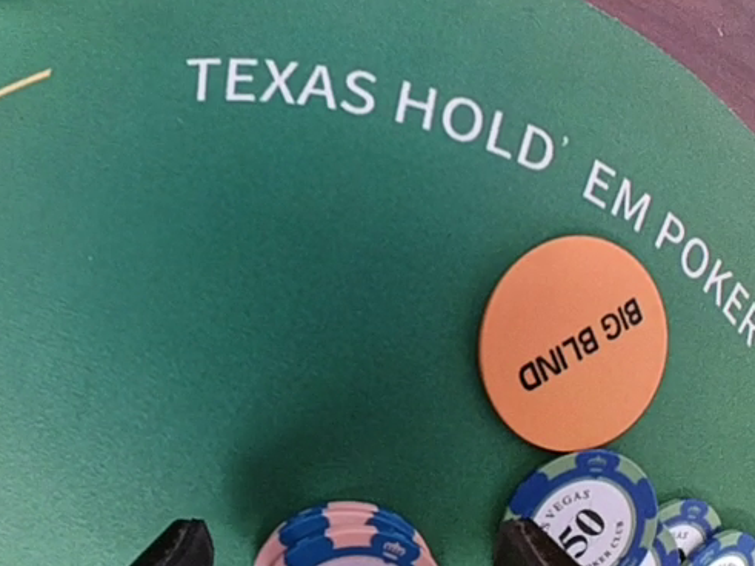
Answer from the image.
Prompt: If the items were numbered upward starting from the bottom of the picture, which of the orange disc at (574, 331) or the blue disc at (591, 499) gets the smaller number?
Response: the blue disc

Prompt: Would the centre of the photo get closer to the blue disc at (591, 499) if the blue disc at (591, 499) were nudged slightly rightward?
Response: no

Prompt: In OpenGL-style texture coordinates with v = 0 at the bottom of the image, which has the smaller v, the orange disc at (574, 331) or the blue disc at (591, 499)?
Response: the blue disc

